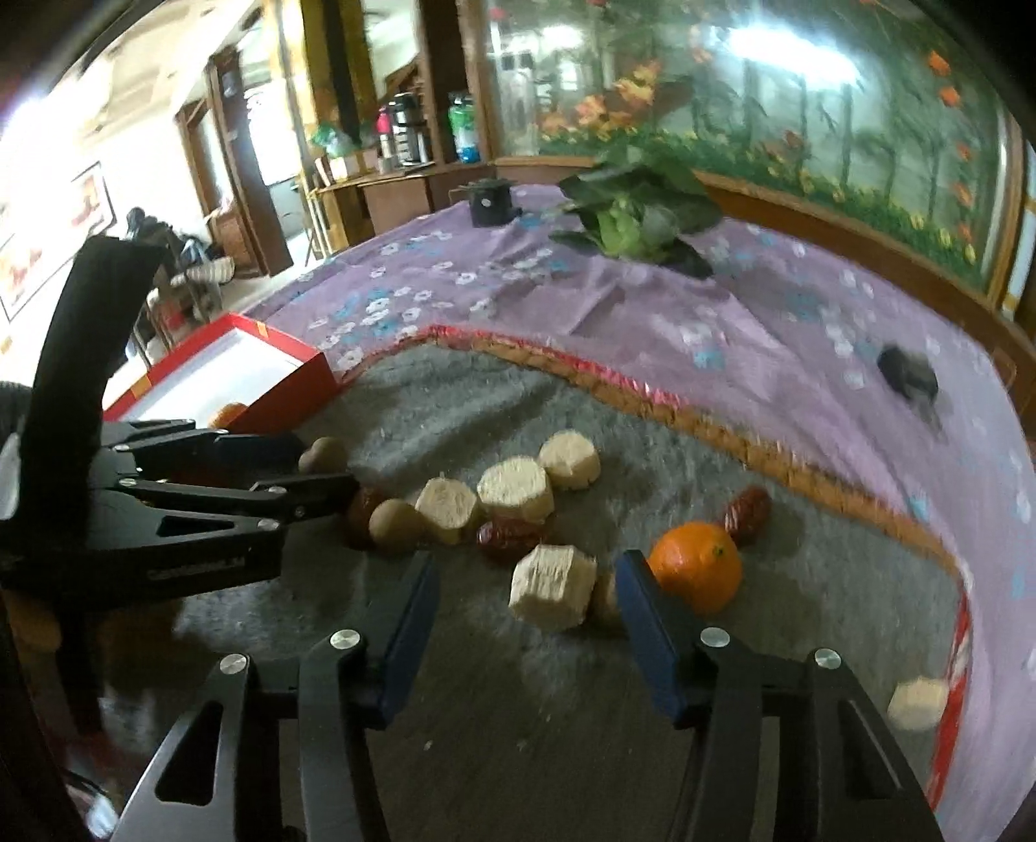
(1) If a scanner read the photo column by column starting from the left, which would it reach first: the pale chunk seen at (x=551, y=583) or the brown fruit seen at (x=746, y=513)?
Solution: The pale chunk.
(2) Going to the brown fruit seen at (x=746, y=513) after the pale chunk, would the gripper head left or right?
Solution: Right.
